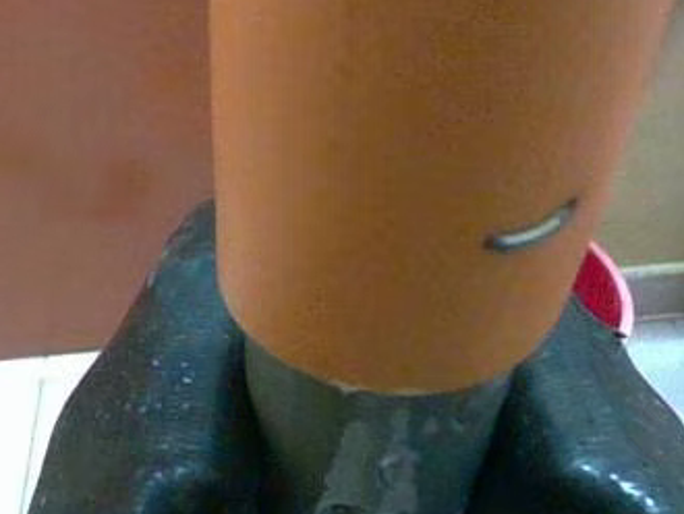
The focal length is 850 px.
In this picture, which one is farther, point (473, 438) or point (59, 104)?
point (59, 104)

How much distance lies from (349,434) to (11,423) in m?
1.005

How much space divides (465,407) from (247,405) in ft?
0.054

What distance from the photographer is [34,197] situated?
89.4 cm

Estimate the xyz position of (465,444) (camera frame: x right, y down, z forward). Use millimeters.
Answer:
(9, 14, 66)

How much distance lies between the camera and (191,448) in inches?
2.35

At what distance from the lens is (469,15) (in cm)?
5.1

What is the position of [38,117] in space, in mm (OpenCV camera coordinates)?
(-308, -142, 835)

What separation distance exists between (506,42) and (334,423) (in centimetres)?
2.9

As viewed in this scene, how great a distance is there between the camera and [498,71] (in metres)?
0.053

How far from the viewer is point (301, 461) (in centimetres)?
6.6

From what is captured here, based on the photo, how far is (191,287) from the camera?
71 millimetres

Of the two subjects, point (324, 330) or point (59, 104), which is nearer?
point (324, 330)

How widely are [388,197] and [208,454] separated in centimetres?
2.2

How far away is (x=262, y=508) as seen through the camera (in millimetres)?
71

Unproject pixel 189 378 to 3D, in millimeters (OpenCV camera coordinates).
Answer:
(-11, 9, 64)

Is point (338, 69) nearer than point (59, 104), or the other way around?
point (338, 69)

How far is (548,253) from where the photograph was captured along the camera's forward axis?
0.197 ft

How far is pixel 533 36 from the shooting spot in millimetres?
52
